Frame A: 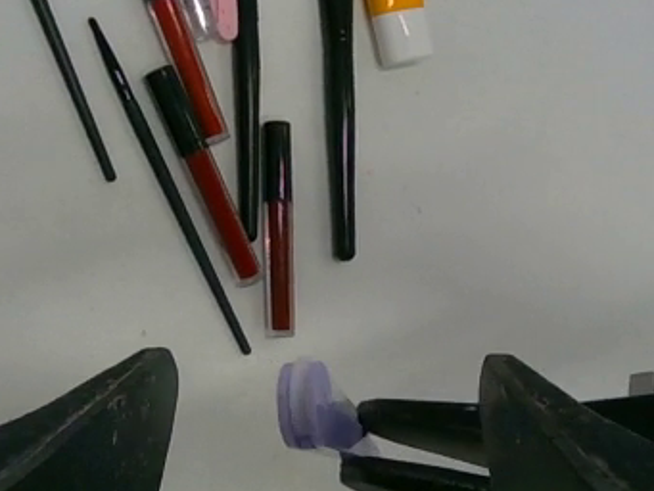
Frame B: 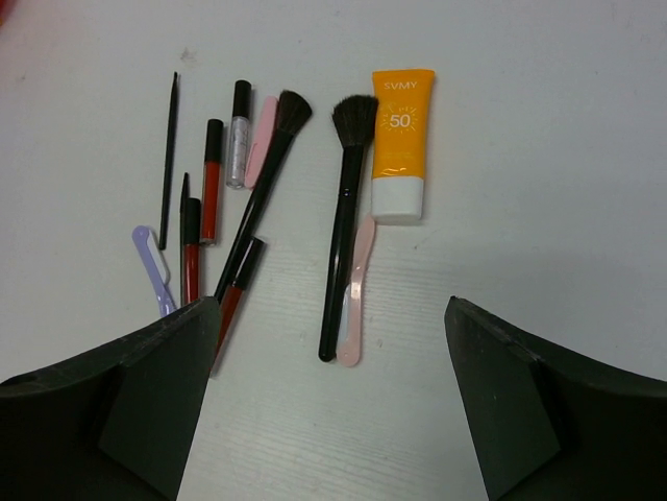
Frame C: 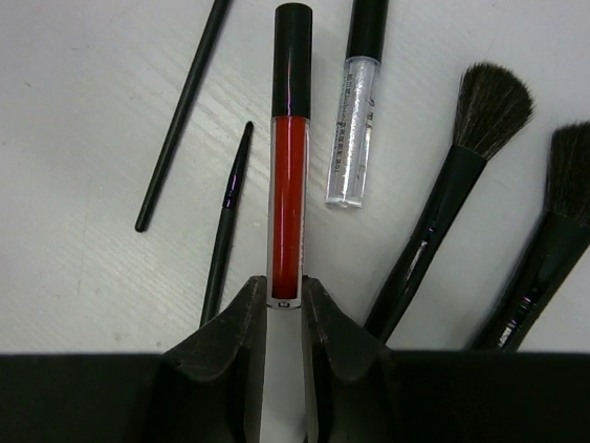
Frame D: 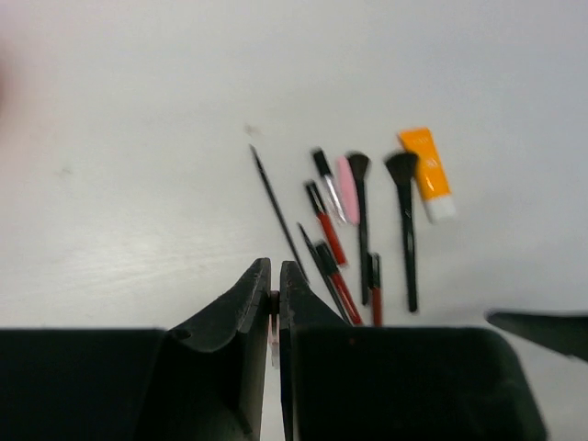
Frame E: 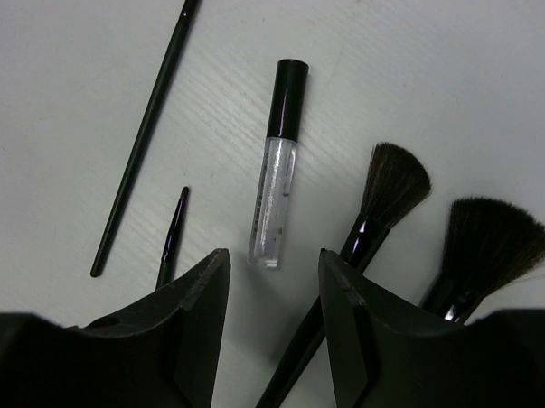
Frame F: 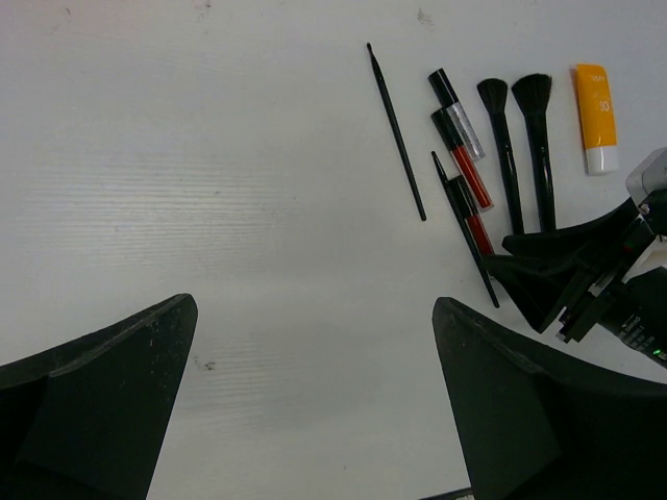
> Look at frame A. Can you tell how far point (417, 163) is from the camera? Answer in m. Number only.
0.431
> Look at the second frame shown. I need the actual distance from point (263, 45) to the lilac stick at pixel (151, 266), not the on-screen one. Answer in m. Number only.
0.206
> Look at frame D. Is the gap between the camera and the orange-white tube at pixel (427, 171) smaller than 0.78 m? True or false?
True
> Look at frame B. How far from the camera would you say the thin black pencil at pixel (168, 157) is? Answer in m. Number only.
0.340
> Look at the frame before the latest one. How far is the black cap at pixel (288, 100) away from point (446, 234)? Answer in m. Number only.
0.091
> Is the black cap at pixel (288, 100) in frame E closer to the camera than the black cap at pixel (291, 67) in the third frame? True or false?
False
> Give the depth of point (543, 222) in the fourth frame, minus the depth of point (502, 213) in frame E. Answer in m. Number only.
0.329
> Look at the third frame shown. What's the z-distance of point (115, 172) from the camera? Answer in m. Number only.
0.166
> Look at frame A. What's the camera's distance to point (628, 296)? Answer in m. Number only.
0.583
